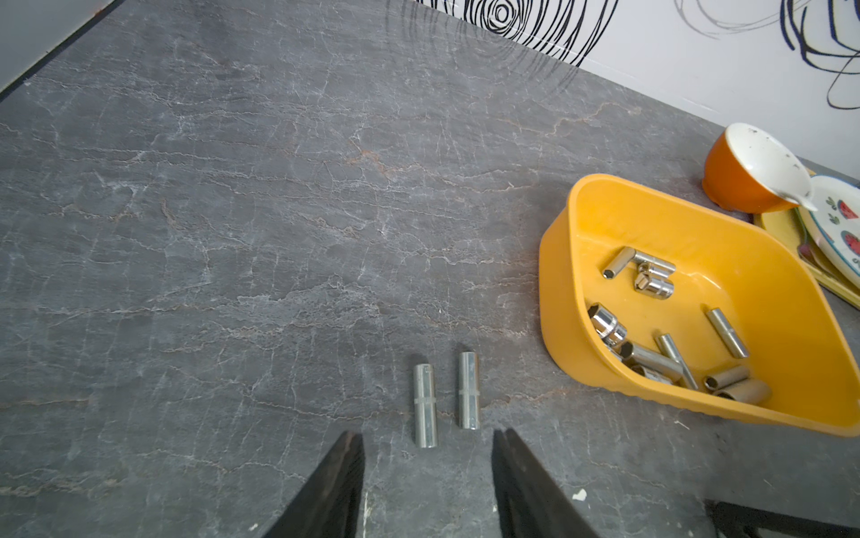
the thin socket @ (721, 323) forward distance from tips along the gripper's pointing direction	7.0 inches.
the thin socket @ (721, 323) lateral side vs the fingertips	Right.
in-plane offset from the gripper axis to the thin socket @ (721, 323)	Right: 11.3 inches, down: 3.4 inches.
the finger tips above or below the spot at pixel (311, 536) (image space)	Above.
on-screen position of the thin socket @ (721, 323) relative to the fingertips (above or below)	Above.
